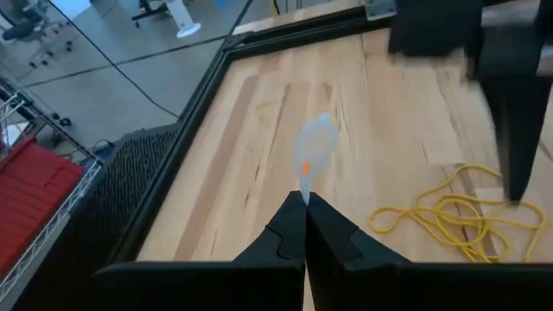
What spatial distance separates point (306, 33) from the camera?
1.780 ft

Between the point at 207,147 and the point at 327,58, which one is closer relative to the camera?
the point at 207,147

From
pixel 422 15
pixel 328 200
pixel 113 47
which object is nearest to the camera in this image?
pixel 422 15

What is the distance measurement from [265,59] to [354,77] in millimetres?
205

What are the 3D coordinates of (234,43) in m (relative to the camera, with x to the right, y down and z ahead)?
(-0.096, -0.248, 0.605)

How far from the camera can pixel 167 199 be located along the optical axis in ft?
1.238

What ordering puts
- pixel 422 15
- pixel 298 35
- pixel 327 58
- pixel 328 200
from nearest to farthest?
pixel 422 15 → pixel 328 200 → pixel 327 58 → pixel 298 35

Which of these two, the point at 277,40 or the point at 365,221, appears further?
the point at 277,40

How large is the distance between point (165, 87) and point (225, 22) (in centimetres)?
115.3

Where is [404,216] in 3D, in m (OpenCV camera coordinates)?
(0.119, 0.055, 0.262)

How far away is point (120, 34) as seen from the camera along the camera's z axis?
3.981 meters

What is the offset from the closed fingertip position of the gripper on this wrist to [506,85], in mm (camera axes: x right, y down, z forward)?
(98, -53, 22)

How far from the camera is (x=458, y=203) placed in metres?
0.255

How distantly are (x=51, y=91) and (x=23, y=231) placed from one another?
10.331ft

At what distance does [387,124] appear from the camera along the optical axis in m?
0.346

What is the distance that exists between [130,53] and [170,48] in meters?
0.689

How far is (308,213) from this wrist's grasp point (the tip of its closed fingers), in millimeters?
24

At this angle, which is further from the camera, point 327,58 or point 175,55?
point 175,55

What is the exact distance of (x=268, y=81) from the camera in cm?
50.0

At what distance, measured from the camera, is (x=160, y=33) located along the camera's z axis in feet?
11.377

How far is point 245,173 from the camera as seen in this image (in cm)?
36.5

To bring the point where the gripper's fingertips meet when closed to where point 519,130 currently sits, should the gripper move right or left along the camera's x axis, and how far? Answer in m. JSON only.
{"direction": "right", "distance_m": 0.108}

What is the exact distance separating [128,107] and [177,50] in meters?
0.905

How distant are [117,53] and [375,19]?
3.831 metres

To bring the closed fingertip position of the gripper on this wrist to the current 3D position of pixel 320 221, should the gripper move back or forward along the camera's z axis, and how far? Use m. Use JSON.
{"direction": "back", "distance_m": 0.031}

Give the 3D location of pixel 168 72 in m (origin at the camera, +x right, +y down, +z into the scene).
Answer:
(-1.014, -0.795, 2.574)

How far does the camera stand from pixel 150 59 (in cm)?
296.2
